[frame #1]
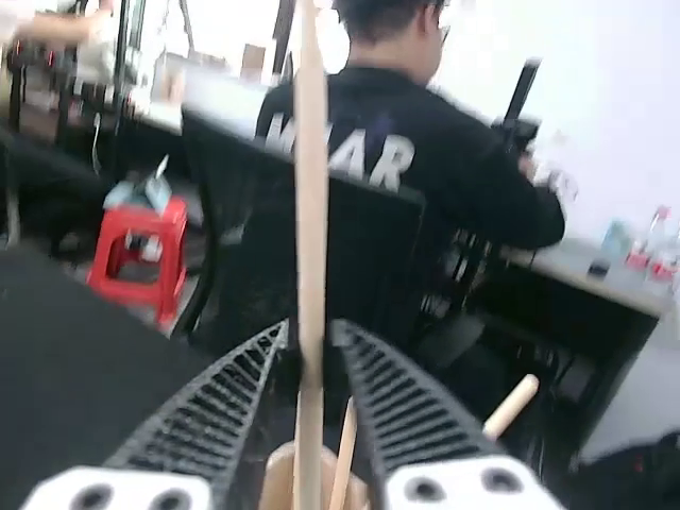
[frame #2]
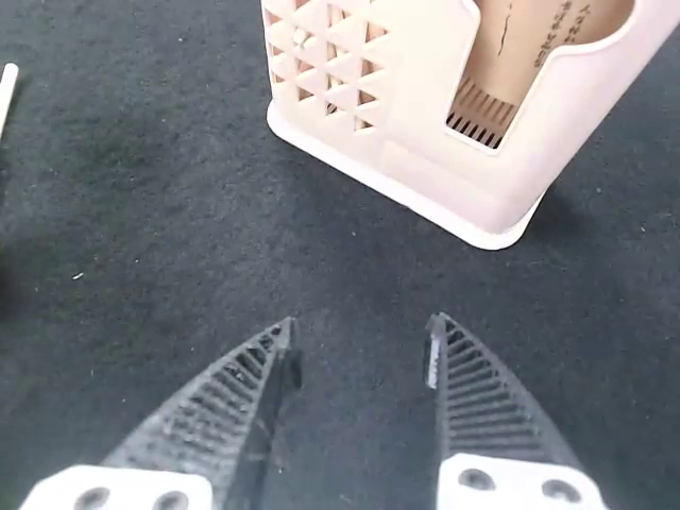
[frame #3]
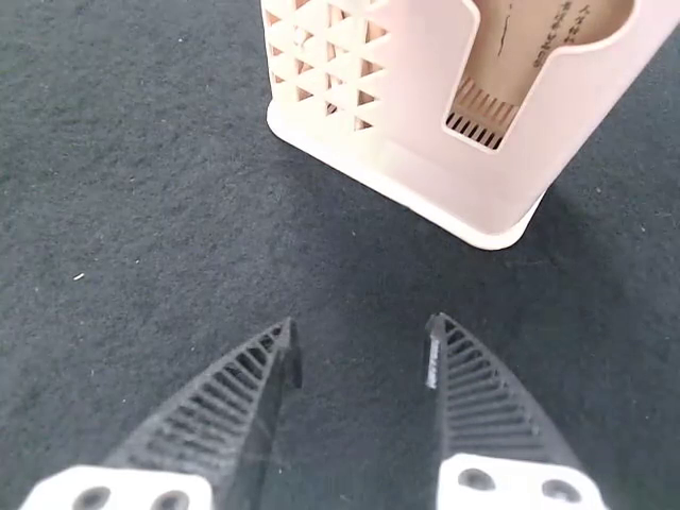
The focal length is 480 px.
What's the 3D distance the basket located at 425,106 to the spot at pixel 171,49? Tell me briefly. Approximately 0.15 m.
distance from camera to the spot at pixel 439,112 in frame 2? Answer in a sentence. Its depth is about 0.18 m.
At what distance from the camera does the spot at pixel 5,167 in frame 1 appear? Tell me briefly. Depth: 1.46 m.
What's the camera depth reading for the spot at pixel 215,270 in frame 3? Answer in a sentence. The spot at pixel 215,270 in frame 3 sits about 0.20 m away.
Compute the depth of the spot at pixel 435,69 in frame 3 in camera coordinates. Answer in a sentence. It's about 0.17 m away.
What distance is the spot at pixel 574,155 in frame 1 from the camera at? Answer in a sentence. I'd estimate 1.69 m.
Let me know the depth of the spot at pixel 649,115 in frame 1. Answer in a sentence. That's 1.57 m.
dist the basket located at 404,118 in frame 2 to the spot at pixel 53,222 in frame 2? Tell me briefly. Close to 0.15 m.
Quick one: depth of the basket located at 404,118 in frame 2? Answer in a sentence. Its depth is about 0.19 m.
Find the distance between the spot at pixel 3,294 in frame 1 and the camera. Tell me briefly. Somewhere near 0.48 m.
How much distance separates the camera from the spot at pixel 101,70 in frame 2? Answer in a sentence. Its depth is about 0.24 m.
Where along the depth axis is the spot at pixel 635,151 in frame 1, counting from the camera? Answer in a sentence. I'd estimate 1.60 m.
